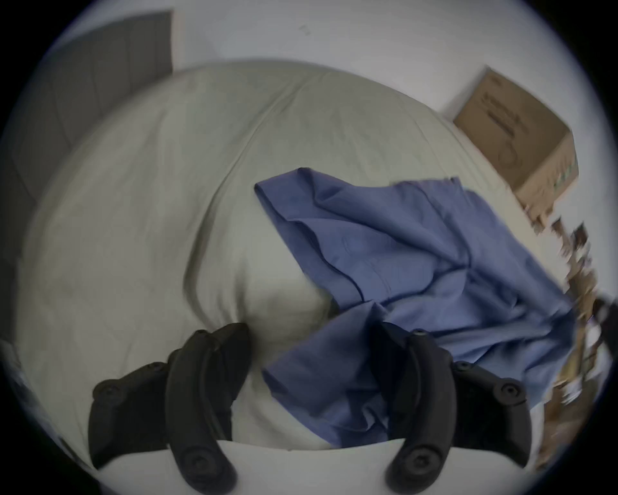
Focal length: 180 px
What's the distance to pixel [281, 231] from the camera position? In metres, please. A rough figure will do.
0.11
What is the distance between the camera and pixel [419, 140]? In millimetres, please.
236
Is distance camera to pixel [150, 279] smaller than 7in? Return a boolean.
true
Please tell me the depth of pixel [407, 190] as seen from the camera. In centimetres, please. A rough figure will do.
16
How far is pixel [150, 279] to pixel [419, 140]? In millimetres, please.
377
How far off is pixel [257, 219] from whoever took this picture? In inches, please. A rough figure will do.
4
